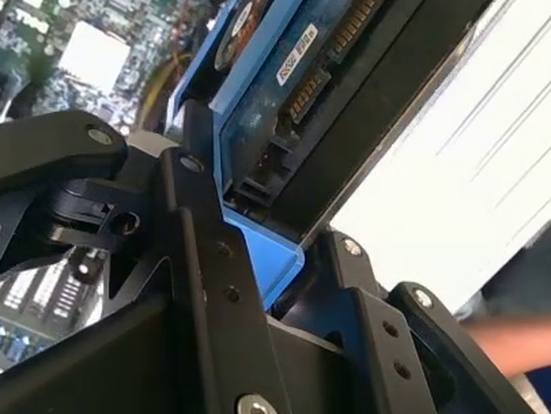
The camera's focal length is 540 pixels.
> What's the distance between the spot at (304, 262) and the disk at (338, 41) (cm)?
Looks like 5 centimetres.
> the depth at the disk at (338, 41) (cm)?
11 centimetres or so.
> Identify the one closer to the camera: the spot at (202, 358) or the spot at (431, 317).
The nearer one is the spot at (202, 358).
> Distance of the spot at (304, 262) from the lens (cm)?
Roughly 11 centimetres.
